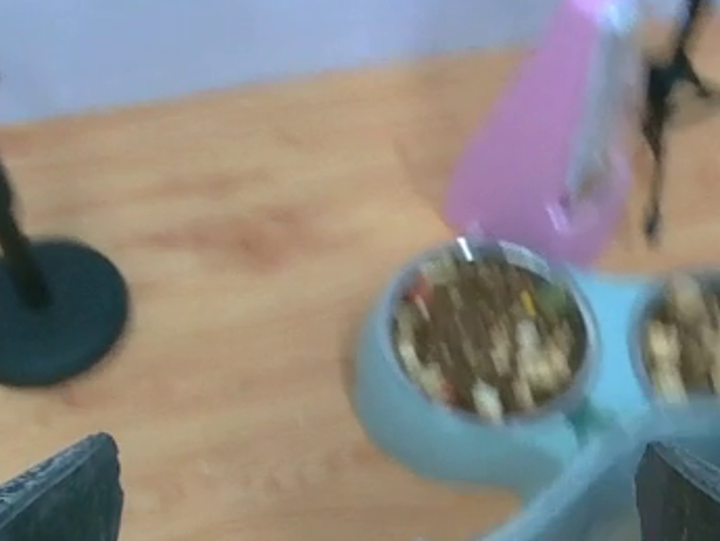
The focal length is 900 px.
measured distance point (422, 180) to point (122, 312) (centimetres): 23.9
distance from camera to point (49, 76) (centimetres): 66.5
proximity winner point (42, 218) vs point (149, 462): point (149, 462)
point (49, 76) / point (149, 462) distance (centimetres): 30.1
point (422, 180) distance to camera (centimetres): 67.6
